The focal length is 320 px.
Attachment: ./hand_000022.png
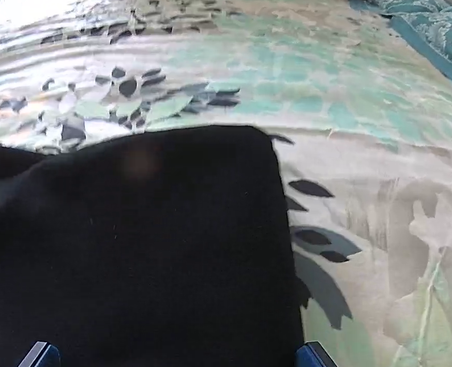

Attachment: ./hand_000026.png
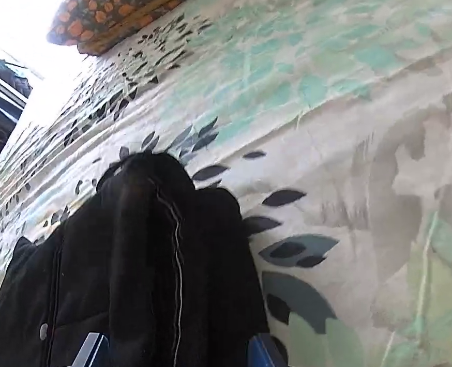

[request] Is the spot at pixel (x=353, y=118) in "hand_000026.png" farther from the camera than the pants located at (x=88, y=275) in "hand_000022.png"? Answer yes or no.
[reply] yes
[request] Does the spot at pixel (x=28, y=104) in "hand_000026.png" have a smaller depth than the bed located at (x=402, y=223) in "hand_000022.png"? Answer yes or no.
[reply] no
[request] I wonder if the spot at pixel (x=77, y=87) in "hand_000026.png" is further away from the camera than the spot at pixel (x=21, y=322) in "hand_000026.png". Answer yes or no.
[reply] yes
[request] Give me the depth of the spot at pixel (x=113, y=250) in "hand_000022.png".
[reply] around 13.9 centimetres
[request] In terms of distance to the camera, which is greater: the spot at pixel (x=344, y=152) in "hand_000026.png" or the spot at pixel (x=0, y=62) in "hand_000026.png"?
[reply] the spot at pixel (x=0, y=62) in "hand_000026.png"
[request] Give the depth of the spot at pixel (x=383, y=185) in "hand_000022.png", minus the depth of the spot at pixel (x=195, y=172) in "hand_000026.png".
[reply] -7.3 centimetres
